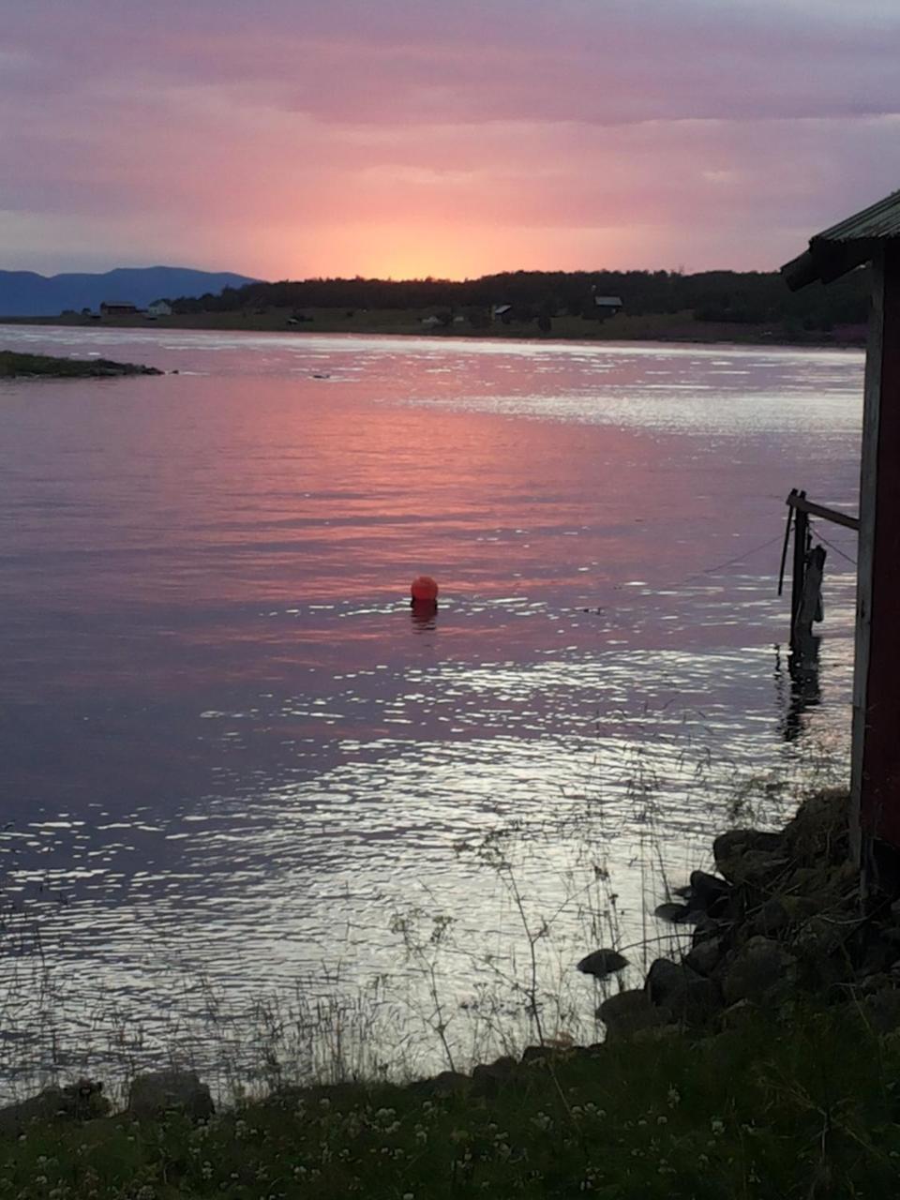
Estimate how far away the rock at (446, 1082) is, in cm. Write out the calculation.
Edge pixels: (429, 1088), (469, 1077)
Real span ≈ 19.7 cm
Apparent span = √((469 − 429)² + (1088 − 1077)²) = 41 px
Focal length ≈ 1570 px
Depth = focal length × real span / apparent span = 1570 × 19.7 / 41 = 754.4 cm
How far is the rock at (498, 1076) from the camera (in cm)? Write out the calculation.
Edge pixels: (472, 1085), (519, 1067)
Real span ≈ 24.0 cm
Apparent span = √((519 − 472)² + (1085 − 1067)²) = 50 px
Depth = focal length × real span / apparent span = 1570 × 24.0 / 50 = 753.6 cm
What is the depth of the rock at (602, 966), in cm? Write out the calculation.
Edge pixels: (580, 973), (623, 955)
Real span ≈ 29.2 cm
Apparent span = √((623 − 580)² + (973 − 955)²) = 47 px
Depth = focal length × real span / apparent span = 1570 × 29.2 / 47 = 975.4 cm
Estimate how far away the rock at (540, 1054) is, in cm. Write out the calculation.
Edge pixels: (521, 1059), (556, 1052)
Real span ≈ 18.2 cm
Apparent span = √((556 − 521)² + (1059 − 1052)²) = 36 px
Depth = focal length × real span / apparent span = 1570 × 18.2 / 36 = 793.7 cm
